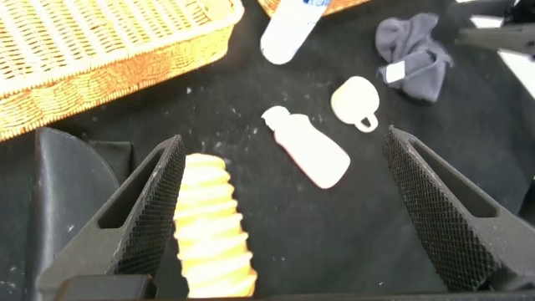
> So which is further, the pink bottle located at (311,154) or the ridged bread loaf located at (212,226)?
Seen from the camera, of the pink bottle located at (311,154) and the ridged bread loaf located at (212,226) the further one is the pink bottle.
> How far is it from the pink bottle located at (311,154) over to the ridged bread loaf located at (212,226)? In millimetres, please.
Measured point to point, the pink bottle located at (311,154) and the ridged bread loaf located at (212,226) are 142 mm apart.
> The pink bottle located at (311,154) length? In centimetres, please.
The span of the pink bottle located at (311,154) along its longest direction is 12 cm.
